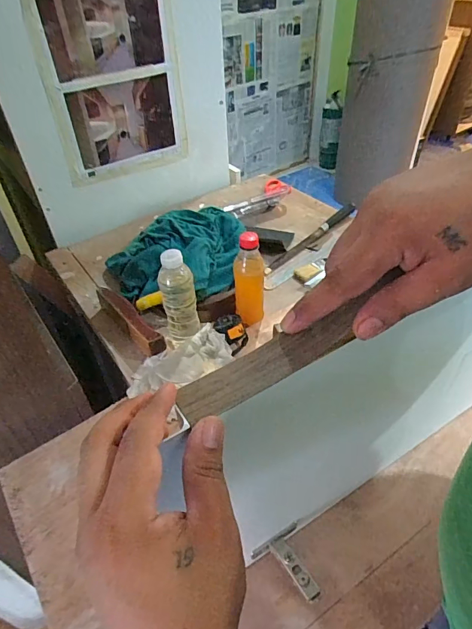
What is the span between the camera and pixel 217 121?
1.137 meters

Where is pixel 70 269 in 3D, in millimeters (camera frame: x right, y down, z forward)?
(-371, -100, 926)

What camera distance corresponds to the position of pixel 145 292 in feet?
2.553

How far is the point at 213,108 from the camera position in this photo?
110.1 centimetres

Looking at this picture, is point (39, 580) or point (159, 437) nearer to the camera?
point (159, 437)

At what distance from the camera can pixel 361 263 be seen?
0.234 metres

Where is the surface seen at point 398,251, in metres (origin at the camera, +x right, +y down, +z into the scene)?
(0.088, -0.034, 0.227)

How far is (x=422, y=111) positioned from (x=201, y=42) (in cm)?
177.0

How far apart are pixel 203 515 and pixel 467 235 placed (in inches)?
7.75

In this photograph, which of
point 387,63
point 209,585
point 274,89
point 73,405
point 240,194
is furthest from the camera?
point 274,89

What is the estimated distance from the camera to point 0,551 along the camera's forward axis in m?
0.759

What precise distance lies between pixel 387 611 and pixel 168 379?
40.1 centimetres

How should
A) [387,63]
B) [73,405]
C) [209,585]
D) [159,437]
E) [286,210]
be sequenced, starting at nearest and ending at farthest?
[209,585] < [159,437] < [73,405] < [286,210] < [387,63]

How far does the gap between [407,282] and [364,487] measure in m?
0.367

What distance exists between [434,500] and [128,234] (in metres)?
0.823

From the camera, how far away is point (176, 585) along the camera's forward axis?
0.586 feet

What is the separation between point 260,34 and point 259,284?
218.8 cm

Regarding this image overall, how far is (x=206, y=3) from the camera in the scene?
3.132 ft

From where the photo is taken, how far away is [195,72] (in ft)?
3.353

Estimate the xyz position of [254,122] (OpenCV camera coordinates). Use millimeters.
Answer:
(113, -1196, 2631)

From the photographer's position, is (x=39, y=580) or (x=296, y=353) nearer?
(x=296, y=353)

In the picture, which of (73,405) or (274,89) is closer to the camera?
(73,405)

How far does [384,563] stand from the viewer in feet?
1.492
